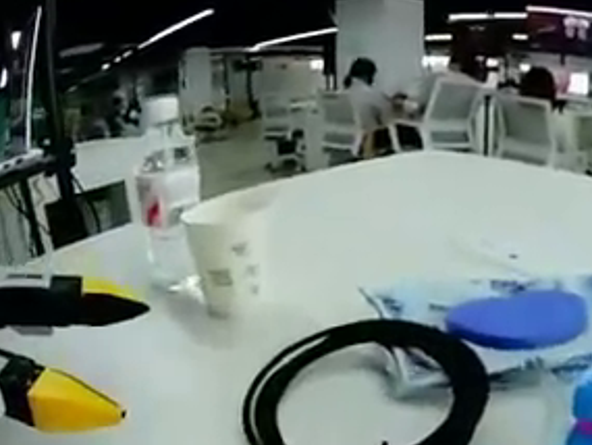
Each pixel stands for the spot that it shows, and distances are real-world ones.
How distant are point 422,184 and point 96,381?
61.2 cm

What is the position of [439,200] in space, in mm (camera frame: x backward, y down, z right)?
(-635, -36, 213)

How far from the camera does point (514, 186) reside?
71.0cm

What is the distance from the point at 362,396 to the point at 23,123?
2.311 ft

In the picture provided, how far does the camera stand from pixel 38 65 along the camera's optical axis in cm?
74.3

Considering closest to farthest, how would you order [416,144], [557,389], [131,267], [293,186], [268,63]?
1. [557,389]
2. [131,267]
3. [293,186]
4. [416,144]
5. [268,63]

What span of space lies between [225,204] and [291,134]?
4232mm

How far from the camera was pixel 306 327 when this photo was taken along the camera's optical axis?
1.071 feet

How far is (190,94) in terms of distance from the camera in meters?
5.198

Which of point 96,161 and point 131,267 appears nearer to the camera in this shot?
point 131,267

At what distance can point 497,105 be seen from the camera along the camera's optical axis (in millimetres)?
2486

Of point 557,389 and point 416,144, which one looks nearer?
point 557,389

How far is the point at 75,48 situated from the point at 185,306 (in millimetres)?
5658

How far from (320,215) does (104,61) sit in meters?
5.374

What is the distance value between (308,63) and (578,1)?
3.245 metres

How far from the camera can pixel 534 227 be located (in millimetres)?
502

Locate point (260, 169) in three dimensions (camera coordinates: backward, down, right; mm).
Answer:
(-4443, -541, -361)

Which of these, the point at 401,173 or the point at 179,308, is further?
the point at 401,173

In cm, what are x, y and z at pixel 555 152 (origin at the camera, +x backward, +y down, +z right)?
(-217.1, -45.3, 144.0)

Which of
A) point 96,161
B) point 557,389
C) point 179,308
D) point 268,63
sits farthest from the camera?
point 268,63

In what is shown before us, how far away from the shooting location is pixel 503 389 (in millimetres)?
228

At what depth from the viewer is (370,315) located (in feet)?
1.088

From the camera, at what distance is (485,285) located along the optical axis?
1.089 feet
